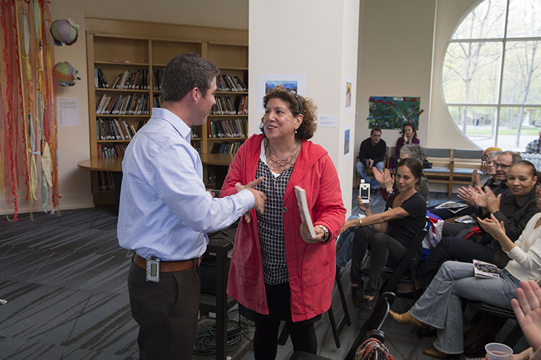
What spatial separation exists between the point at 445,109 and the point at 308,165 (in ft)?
27.3

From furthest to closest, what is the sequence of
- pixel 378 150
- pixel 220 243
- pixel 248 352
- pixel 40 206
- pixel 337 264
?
pixel 378 150 → pixel 40 206 → pixel 337 264 → pixel 248 352 → pixel 220 243

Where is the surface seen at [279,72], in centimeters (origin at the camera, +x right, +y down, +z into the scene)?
(8, -91, 354)

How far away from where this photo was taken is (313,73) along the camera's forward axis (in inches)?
136

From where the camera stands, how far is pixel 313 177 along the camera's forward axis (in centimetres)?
187

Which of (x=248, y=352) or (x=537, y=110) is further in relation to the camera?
(x=537, y=110)

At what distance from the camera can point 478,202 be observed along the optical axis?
127 inches

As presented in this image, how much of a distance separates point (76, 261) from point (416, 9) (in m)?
8.05

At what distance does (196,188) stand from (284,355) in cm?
172

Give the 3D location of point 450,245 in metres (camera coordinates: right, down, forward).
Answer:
(1.31, 0.48, 3.04)

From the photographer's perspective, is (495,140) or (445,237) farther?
(495,140)

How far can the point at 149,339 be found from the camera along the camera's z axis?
1.66 m

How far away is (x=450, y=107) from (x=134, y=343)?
8539 millimetres

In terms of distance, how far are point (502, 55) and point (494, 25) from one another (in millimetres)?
647

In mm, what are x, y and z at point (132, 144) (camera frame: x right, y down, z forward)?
(-516, -132, 1563)

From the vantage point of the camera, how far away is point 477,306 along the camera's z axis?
264 centimetres

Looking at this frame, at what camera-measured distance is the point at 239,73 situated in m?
7.89

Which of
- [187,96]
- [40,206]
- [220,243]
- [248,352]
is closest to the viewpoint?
[187,96]

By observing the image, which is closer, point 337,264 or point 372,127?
point 337,264

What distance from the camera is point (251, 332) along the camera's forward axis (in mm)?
2916

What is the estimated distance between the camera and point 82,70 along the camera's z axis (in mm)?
6496

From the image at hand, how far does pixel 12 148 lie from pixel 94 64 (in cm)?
210

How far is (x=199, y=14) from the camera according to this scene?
7.60 meters
